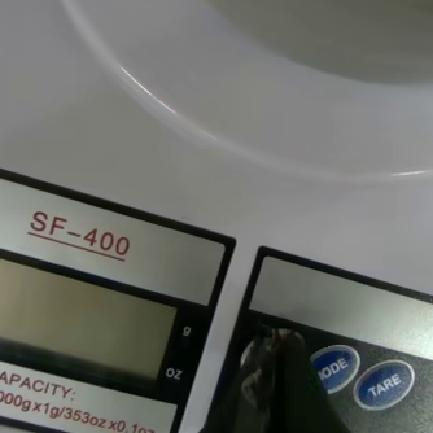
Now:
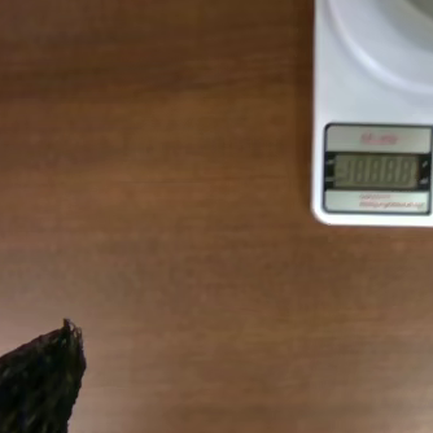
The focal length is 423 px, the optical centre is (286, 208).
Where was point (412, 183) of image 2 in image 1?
[145, 372]
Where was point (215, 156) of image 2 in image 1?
out of view
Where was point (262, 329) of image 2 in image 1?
out of view
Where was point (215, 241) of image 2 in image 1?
out of view
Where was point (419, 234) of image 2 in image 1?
out of view
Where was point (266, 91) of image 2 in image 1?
out of view
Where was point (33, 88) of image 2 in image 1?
out of view
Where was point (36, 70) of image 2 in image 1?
out of view
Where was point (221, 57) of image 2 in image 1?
out of view
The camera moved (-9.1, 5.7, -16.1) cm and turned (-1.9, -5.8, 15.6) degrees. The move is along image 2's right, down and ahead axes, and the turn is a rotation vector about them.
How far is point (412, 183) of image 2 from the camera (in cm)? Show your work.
Match in image 1: (145, 372)
Lens distortion: small
With the camera's turn undone = (145, 372) rotated by (1.9, 5.8, -15.6) degrees = (237, 378)
Shift in y = 378 − 183 = 195 px
Pixels from centre = 378 − 208 = 170 px
Depth = (focal length × move down − pixels from centre × move ahead) ÷ shift = (423 × 5.7 − 170 × (-16.1)) ÷ 195 = (2411.1 − (-2737)) ÷ 195 = 5148.1 ÷ 195 = 26.4 cm
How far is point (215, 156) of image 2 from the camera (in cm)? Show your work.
Match in image 1: out of view, so can't triangulate
Depth ≈ 28.1 cm
